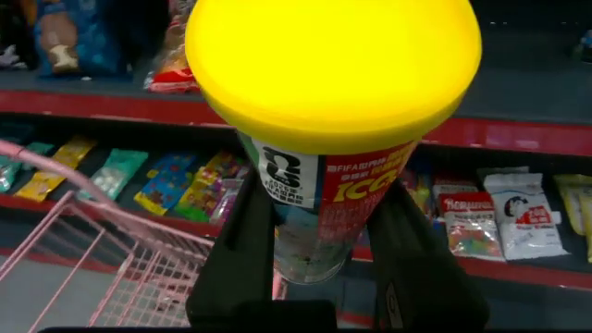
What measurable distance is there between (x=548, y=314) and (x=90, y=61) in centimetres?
141.2

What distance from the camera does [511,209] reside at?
715mm

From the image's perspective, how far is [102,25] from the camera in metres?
0.550

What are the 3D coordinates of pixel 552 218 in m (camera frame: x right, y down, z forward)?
(0.621, 0.116, 0.717)

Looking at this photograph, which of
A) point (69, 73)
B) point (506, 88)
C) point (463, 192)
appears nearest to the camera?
point (506, 88)

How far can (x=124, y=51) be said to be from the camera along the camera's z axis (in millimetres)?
585

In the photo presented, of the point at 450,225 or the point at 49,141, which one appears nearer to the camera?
the point at 450,225

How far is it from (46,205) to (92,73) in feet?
1.801

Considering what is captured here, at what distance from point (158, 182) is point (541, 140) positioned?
851mm

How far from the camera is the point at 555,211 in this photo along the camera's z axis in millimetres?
751

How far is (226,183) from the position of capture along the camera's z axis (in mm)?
844

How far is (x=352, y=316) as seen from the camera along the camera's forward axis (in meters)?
0.990

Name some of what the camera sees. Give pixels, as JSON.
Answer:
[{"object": "chip can", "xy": [333, 74]}]

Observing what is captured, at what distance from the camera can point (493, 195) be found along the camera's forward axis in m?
0.743

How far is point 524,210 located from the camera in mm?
713

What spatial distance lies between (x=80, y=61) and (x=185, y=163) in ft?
1.378

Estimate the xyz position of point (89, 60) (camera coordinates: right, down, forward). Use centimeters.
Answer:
(-37.7, -20.2, 54.9)

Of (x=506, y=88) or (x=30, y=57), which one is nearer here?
(x=506, y=88)
